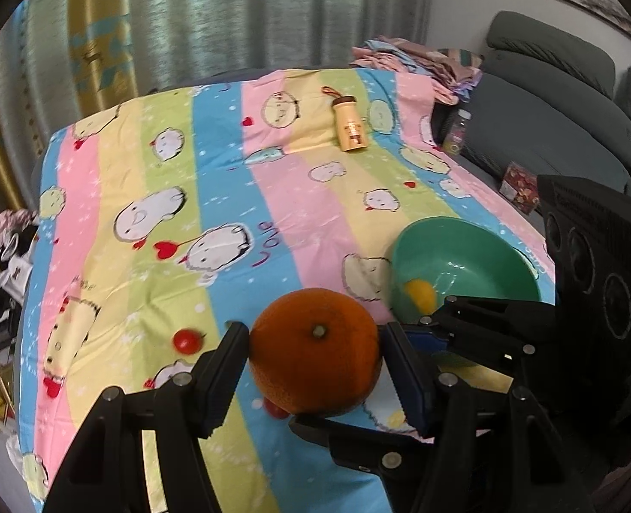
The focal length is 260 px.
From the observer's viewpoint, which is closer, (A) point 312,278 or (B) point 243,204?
(A) point 312,278

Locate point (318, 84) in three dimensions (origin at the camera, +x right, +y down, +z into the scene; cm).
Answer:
(0.7, -44.2, 57.5)

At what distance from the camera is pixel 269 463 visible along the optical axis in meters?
0.189

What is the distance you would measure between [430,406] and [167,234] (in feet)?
1.428

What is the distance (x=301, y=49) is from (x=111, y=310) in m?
1.104

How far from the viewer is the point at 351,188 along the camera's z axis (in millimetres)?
493

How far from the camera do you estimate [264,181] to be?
0.500m

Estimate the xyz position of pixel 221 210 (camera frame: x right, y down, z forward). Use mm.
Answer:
(-165, -80, 439)

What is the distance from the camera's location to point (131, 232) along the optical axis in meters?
0.404

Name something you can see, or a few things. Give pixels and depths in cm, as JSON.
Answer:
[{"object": "green bowl", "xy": [488, 256], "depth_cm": 32.6}, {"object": "tomato", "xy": [186, 341], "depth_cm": 26.0}, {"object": "bottle", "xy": [351, 124], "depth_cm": 57.3}, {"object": "yellow fruit", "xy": [420, 292], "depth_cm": 27.9}, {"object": "striped sheet", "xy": [276, 202], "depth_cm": 44.7}, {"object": "orange", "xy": [315, 349], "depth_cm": 9.9}]

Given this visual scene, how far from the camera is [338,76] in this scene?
0.593 meters

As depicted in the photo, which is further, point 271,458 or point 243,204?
point 243,204

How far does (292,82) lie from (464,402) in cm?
67.4

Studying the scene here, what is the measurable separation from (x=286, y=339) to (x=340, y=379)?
0.089ft

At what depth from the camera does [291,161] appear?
562 millimetres

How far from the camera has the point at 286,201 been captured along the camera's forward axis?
0.450m

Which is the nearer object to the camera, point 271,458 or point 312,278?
point 271,458

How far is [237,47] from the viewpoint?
713 mm
